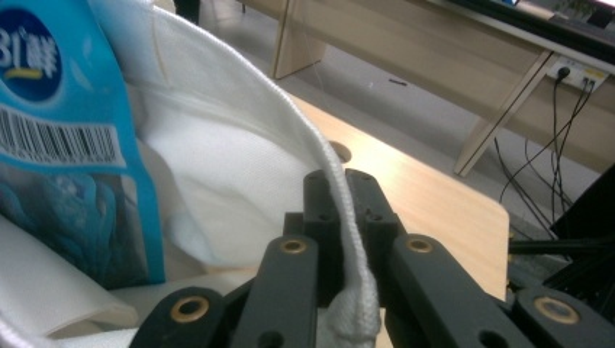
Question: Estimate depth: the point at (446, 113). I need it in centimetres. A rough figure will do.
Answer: 220 centimetres.

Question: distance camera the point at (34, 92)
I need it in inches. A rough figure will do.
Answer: 5 inches.

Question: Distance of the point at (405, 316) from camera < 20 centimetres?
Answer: Yes.

